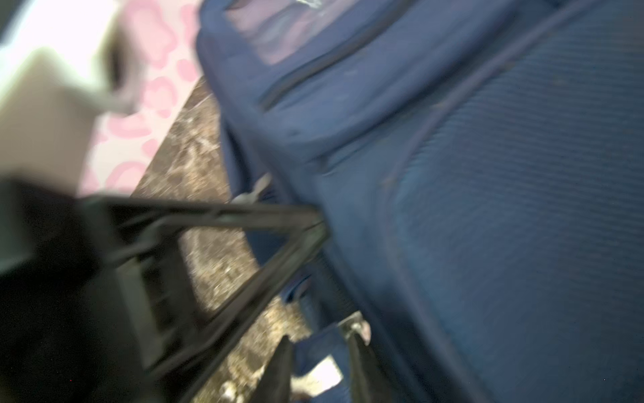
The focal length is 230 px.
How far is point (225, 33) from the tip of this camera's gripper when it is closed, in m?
0.16

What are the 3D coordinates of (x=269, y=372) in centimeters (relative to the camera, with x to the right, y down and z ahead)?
(-1.5, 4.9, 6.9)

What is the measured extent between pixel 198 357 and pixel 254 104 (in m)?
0.09

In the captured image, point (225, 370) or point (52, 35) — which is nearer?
point (52, 35)

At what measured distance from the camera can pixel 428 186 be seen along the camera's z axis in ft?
0.21

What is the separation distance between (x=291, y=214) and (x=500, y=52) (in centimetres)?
8.6

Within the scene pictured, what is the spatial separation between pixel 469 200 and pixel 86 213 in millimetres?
105

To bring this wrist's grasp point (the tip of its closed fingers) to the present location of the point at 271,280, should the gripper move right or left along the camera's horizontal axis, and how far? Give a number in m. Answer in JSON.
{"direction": "left", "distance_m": 0.018}

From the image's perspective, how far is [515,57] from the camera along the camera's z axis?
63 millimetres

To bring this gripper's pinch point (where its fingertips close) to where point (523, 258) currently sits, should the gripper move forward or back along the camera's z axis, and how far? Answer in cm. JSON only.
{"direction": "back", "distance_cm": 3.7}

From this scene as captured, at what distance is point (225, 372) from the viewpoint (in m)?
0.20

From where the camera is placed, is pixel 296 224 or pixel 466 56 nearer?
pixel 466 56

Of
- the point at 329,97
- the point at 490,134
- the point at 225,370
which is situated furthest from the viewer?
the point at 225,370

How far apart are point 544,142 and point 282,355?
9.6 cm

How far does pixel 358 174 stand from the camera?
8.4cm

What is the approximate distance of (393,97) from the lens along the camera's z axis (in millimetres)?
76

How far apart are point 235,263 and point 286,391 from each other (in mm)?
178

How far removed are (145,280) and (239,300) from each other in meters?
0.03

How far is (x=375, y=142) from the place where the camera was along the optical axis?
0.08 m

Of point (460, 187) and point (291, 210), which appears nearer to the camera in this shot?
point (460, 187)

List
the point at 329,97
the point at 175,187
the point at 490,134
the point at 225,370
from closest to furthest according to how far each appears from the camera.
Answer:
the point at 490,134
the point at 329,97
the point at 225,370
the point at 175,187

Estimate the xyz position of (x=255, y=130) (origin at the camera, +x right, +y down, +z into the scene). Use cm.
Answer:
(-2.8, -3.0, 10.1)

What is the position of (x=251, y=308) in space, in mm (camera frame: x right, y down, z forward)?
(-25, 37, 84)

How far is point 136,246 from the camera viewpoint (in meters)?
0.07

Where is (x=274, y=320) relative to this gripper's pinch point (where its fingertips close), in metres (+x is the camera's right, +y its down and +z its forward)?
(-0.038, 0.046, 0.102)

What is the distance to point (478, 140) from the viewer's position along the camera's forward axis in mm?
63

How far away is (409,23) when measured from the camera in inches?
3.30
